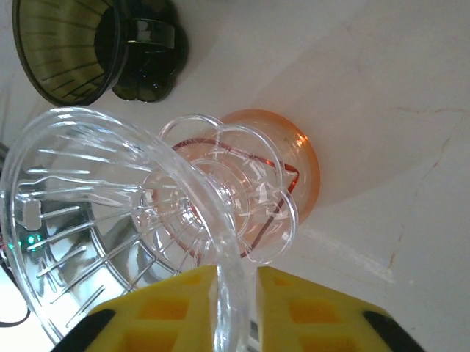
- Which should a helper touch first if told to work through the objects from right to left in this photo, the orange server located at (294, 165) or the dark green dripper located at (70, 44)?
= the orange server
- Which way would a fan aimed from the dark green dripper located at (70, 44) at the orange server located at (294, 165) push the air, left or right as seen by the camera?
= right
